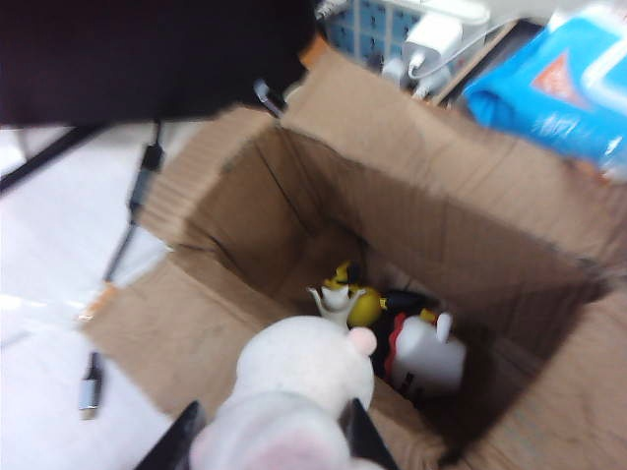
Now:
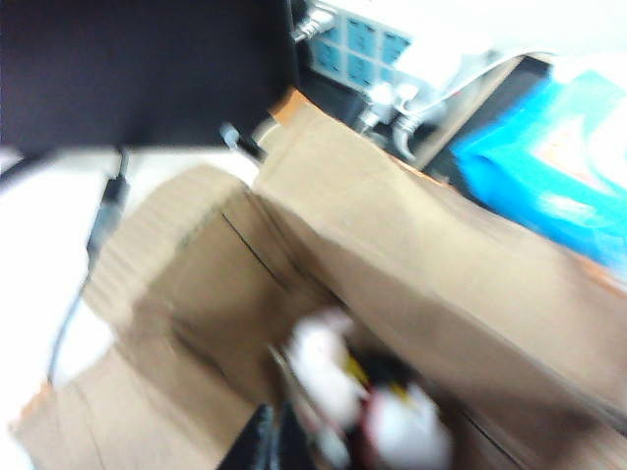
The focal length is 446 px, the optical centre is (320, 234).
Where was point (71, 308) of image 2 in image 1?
[114, 259]
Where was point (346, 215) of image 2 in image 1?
[366, 139]
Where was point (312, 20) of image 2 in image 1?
[327, 3]
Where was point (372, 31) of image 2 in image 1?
[383, 11]
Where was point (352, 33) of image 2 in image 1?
[365, 14]
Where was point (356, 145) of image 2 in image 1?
[373, 82]
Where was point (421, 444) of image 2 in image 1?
[436, 353]
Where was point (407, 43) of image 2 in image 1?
[415, 20]
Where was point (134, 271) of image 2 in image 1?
[184, 195]
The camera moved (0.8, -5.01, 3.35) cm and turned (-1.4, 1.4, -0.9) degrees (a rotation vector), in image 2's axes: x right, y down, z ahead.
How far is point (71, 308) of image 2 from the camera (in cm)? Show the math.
In image 1: (114, 259)
Lens distortion: small
Without the rotation = (114, 259) rotated by (1.4, -1.4, 0.9) degrees = (101, 245)
Shift in y = 245 − 308 = -63 px
Pixels from centre = 245 − 234 = 11 px
Depth = (focal length × move down − pixels from centre × move ahead) / shift = (446 × (-5.01) − 11 × 3.35) / (-63) = (-2234.46 − 36.85) / (-63) = -2271.31 / (-63) = 36.1 cm
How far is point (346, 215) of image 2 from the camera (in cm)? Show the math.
In image 1: (366, 139)
Lens distortion: small
Without the rotation = (366, 139) rotated by (1.4, -1.4, 0.9) degrees = (357, 128)
Shift in y = 128 − 215 = -87 px
Pixels from centre = 128 − 234 = -106 px
Depth = (focal length × move down − pixels from centre × move ahead) / shift = (446 × (-5.01) − (-106) × 3.35) / (-87) = (-2234.46 − (-355.1)) / (-87) = -1879.36 / (-87) = 21.6 cm
